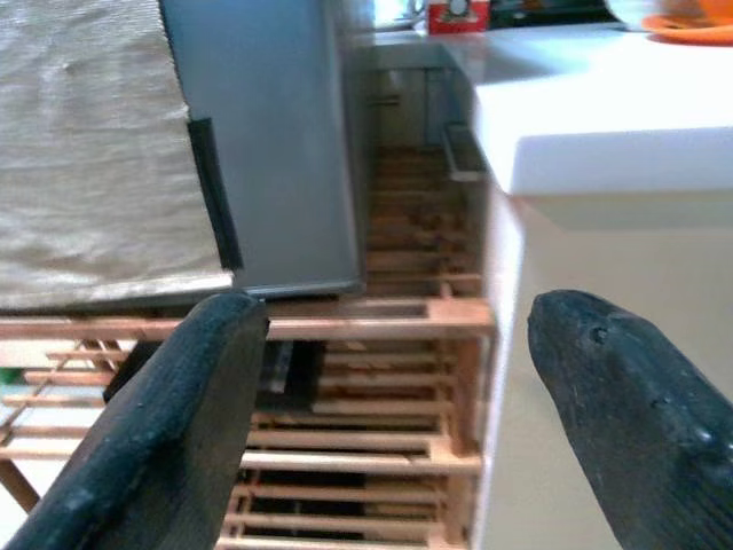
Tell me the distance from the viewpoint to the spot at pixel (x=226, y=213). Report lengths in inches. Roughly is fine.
That's 14 inches.
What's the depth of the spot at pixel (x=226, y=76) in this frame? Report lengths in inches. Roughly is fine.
About 12 inches from the camera.
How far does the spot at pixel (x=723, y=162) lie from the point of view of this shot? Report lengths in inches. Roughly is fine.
Estimated at 10 inches.
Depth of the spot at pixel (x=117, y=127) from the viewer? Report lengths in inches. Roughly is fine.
It's about 13 inches away.
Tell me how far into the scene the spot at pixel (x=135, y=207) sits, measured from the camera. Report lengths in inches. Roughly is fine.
Somewhere near 14 inches.
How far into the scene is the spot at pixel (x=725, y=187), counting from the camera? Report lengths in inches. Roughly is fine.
Somewhere near 10 inches.
